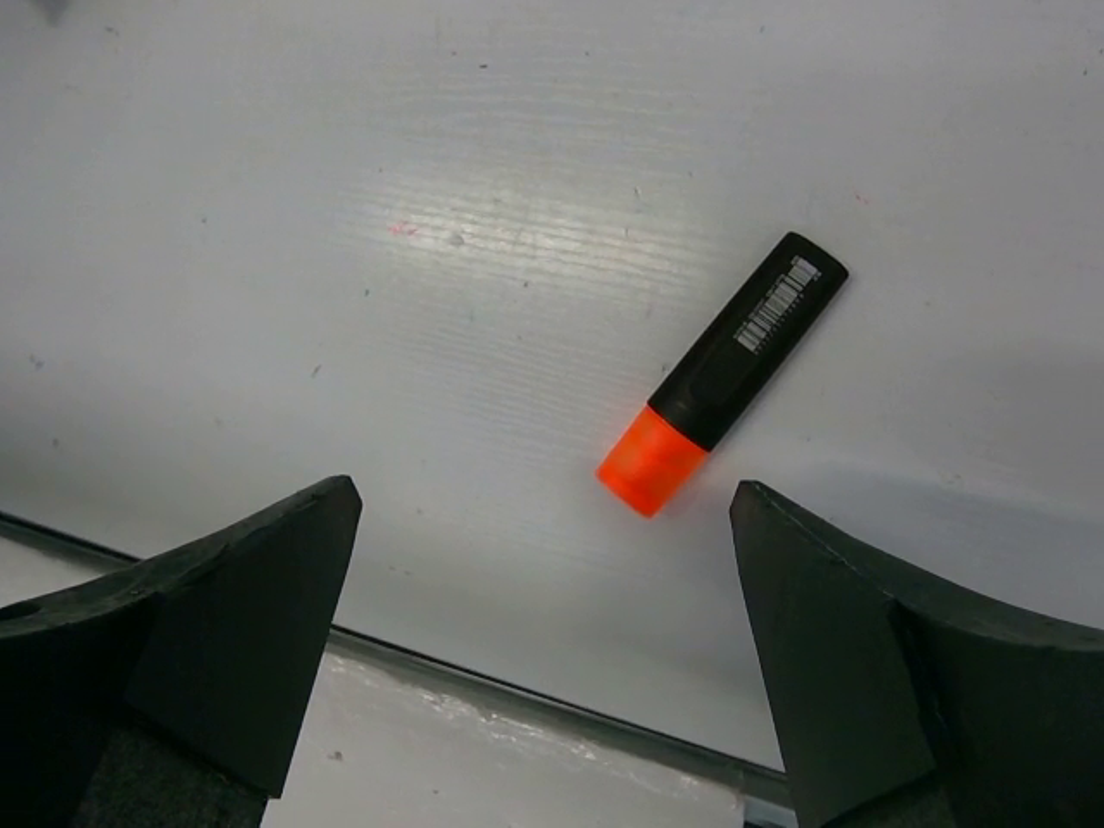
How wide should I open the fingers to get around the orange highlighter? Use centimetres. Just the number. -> 2.6
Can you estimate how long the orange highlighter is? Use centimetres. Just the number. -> 10.3
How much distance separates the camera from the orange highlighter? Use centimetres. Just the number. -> 21.7
